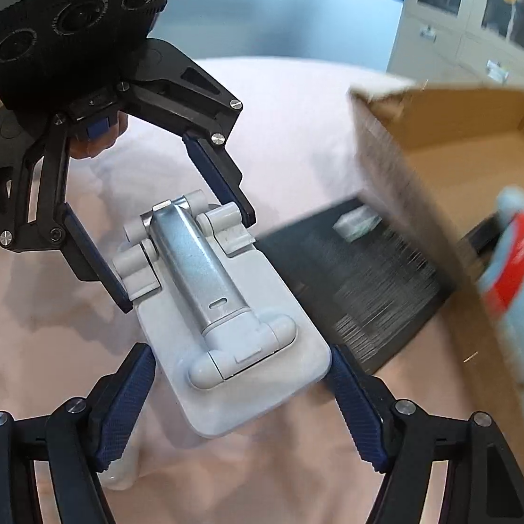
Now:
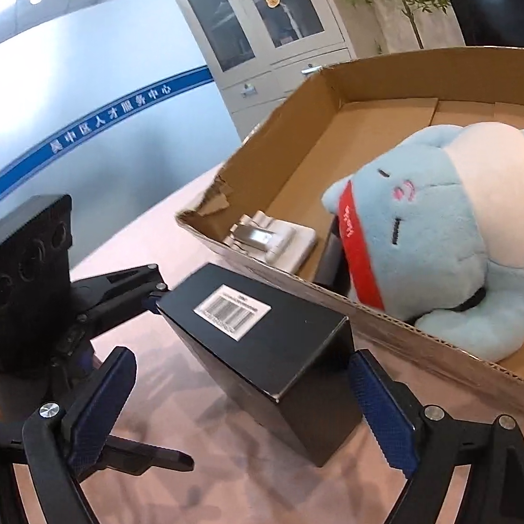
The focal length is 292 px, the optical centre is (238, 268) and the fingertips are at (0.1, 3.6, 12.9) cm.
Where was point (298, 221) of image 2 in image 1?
[437, 186]
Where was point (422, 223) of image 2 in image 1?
out of view
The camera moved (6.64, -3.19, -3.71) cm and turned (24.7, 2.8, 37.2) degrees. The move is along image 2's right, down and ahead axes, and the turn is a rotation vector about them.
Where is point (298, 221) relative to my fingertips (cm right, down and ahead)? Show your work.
Same point in image 1: (437, 186)
Lens distortion: too large to triangulate
Depth by eye ≈ 31.6 cm
Right of the camera ≈ 6.7 cm
Down from the camera ≈ -5.2 cm
Offset = (right, down, depth) - fingertips = (6.7, -5.2, 31.6) - (0.1, 3.6, 12.9) = (6.6, -8.8, 18.7) cm
If I closed now, would that point be between the fingertips? no
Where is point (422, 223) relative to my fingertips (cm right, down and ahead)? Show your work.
Same point in image 1: out of view, so can't triangulate
Depth by eye ≈ 12.9 cm
Right of the camera ≈ 9.6 cm
Down from the camera ≈ -2.3 cm
Offset = (right, down, depth) - fingertips = (9.6, -2.3, 12.9) - (0.1, 3.6, 12.9) = (9.5, -5.9, 0.0) cm
If I closed now, would that point be between the fingertips? no
